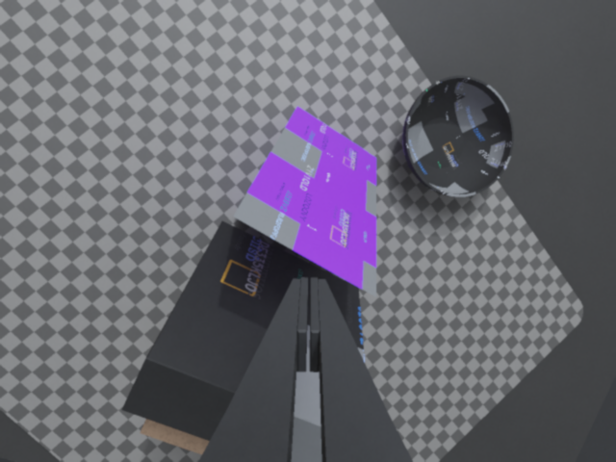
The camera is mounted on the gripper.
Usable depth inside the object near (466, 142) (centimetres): 2.5 cm
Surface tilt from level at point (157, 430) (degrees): 0°
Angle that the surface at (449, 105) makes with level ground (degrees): 35°
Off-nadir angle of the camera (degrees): 11°
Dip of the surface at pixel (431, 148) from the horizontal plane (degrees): 0°
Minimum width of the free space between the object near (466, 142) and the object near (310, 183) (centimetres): 2.0 cm
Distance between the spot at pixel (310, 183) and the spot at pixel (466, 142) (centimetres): 15.2 cm
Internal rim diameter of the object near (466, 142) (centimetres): 7.8 cm
